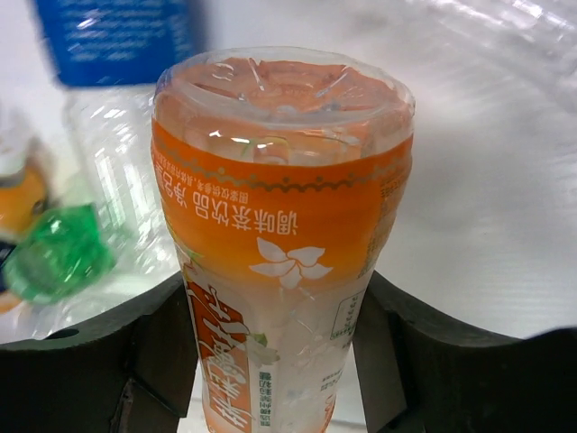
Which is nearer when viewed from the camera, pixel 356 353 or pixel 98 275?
pixel 356 353

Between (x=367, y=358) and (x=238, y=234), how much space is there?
0.061 meters

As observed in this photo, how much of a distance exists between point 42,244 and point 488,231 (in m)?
0.276

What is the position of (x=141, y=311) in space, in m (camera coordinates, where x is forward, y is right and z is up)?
(0.089, -0.037, -0.023)

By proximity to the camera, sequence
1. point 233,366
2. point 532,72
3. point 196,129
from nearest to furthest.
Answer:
point 196,129 → point 233,366 → point 532,72

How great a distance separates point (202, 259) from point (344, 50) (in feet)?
0.390

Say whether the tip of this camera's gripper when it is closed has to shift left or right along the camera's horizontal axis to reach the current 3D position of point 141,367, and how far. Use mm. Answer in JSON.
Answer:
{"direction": "left", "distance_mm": 28}

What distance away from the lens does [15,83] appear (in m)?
0.268

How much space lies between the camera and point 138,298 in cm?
10.1

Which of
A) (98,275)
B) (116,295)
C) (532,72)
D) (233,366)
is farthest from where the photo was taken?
(116,295)

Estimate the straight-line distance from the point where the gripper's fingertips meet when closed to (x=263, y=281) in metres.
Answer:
0.066

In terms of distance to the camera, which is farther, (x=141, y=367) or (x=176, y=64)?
(x=176, y=64)

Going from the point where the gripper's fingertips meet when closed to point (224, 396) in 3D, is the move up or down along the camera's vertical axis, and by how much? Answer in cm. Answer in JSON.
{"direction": "down", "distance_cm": 4.1}

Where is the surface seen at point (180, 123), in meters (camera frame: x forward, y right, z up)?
(0.076, -0.023, 0.021)

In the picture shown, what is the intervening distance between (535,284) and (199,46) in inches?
7.97

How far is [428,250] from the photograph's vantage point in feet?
0.582

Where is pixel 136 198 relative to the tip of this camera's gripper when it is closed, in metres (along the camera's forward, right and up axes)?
(0.034, -0.074, 0.030)

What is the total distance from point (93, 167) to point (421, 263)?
17.0cm

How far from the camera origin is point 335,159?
70 mm

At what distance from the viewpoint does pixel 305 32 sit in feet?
0.527

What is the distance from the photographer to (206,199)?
7.4cm

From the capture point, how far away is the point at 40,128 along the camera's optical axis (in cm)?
27.8

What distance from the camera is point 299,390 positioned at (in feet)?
0.375

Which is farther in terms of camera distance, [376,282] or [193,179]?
[376,282]

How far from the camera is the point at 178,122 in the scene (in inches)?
3.01

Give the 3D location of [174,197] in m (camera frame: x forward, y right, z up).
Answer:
(0.080, -0.026, 0.005)
